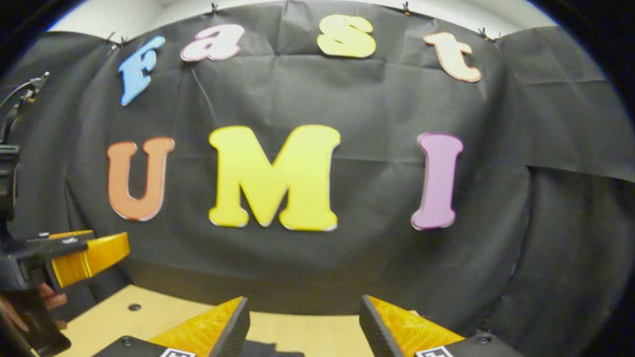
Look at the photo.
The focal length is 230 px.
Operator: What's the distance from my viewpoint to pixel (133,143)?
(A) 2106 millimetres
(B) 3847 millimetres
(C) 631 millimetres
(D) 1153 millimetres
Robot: C
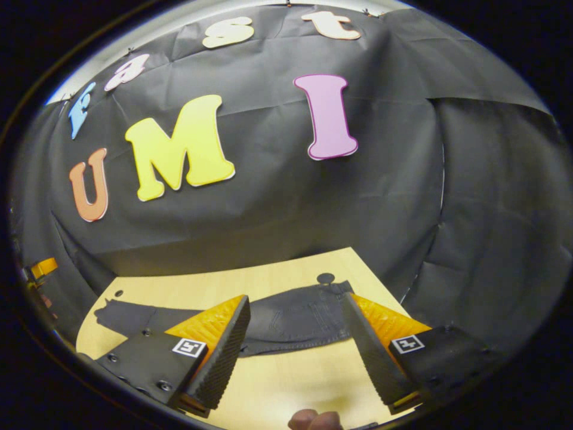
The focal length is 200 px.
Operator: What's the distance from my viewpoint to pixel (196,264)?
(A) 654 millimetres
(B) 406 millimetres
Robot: A
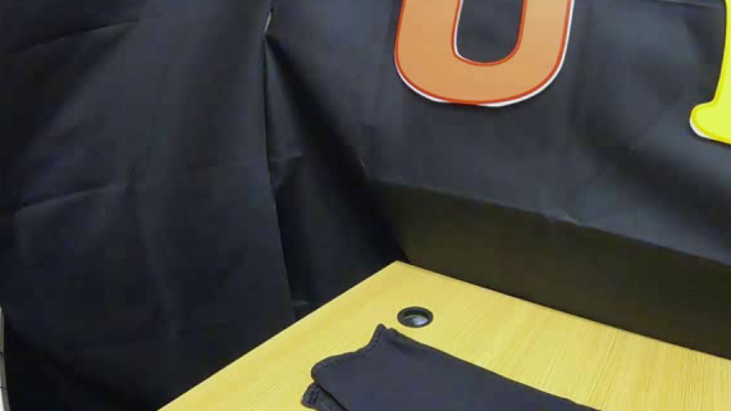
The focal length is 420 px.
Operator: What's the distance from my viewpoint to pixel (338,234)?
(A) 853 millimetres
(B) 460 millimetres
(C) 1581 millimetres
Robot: A
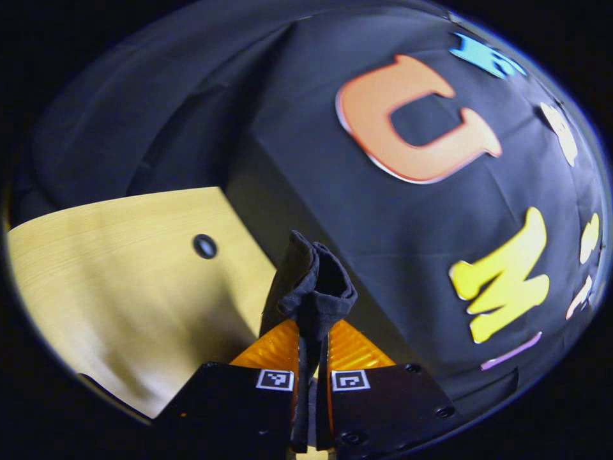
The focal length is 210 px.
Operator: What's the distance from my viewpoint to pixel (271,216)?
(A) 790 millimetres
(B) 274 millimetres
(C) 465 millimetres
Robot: C
